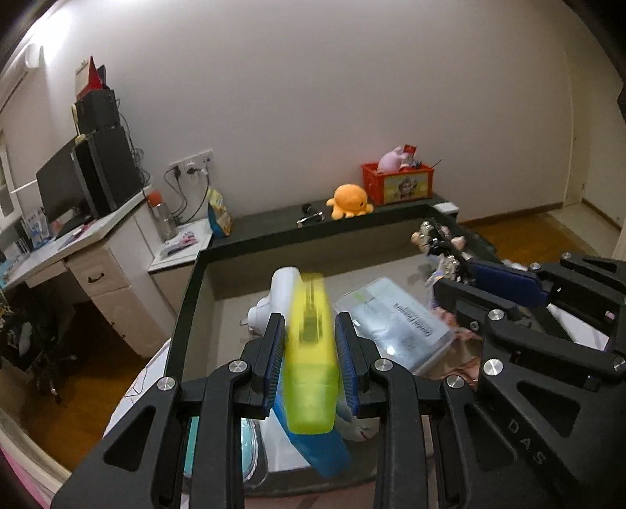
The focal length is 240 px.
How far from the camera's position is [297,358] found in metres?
0.09

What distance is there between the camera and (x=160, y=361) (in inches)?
7.62

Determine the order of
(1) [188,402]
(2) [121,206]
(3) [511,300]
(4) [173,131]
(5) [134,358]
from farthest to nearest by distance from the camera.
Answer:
1. (5) [134,358]
2. (4) [173,131]
3. (2) [121,206]
4. (3) [511,300]
5. (1) [188,402]

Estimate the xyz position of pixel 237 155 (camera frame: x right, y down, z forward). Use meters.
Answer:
(-0.336, -0.494, 1.053)

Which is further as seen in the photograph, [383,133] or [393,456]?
[383,133]

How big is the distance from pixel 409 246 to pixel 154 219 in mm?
1155

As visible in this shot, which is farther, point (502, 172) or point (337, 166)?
point (502, 172)

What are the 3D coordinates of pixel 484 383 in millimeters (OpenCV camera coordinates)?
(53, 38, 50)

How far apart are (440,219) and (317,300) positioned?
7.80 inches

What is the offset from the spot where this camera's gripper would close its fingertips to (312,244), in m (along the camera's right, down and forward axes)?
(0.006, -0.049, 0.127)

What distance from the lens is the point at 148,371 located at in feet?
0.60

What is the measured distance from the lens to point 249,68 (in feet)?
2.71

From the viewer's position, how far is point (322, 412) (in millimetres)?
78

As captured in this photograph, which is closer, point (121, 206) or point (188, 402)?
point (188, 402)

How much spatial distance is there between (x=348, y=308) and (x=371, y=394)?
0.11m

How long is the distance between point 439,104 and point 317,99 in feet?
2.34

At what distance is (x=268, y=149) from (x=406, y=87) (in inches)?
31.88

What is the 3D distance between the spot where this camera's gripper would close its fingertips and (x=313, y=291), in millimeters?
19

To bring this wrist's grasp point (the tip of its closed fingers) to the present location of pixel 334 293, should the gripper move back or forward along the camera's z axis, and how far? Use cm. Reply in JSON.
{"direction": "forward", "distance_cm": 10.8}

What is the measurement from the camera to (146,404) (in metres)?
0.05

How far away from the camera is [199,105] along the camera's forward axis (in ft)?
2.89

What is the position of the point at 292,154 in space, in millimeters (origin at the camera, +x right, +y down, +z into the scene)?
(-71, -500, 1095)

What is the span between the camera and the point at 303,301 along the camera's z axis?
11.9 centimetres

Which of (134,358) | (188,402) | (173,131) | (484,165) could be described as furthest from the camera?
(484,165)

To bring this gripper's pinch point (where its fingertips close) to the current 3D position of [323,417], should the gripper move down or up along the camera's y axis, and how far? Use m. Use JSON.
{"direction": "down", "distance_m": 0.025}

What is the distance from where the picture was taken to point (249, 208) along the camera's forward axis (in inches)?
47.64

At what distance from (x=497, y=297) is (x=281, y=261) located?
212 mm
